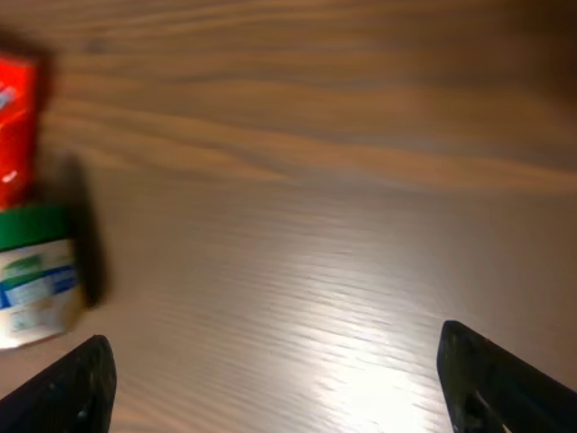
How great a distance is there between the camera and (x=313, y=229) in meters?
0.211

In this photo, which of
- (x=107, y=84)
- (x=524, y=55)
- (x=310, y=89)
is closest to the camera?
(x=524, y=55)

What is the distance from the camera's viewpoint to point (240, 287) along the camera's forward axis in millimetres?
235

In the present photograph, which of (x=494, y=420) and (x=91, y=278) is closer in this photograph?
(x=494, y=420)

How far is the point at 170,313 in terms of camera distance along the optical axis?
262 millimetres

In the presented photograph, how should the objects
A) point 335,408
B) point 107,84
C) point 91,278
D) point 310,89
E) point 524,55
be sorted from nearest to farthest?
point 524,55, point 310,89, point 335,408, point 107,84, point 91,278

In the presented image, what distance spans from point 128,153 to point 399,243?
0.172m

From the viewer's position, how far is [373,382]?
21.1 cm

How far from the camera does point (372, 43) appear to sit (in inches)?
7.26

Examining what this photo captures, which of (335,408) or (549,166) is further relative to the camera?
(335,408)

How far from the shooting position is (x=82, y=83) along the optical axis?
26.2cm

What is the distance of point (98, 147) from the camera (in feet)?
0.867

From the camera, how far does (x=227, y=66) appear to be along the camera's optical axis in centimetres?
21.6

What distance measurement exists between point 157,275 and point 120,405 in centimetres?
11.5

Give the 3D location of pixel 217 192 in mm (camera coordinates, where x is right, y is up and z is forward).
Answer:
(-41, 13, 232)

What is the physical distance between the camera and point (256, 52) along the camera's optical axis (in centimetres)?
20.8

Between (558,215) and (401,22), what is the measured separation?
0.333 feet

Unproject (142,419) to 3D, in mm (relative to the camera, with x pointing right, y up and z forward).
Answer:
(-105, -145, 289)

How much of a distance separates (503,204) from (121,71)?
0.723ft

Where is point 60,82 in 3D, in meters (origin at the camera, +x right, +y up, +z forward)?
(-0.154, 0.091, 0.269)

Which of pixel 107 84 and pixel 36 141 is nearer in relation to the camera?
pixel 107 84

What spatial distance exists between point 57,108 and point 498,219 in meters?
0.276

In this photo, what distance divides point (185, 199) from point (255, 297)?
2.77 inches
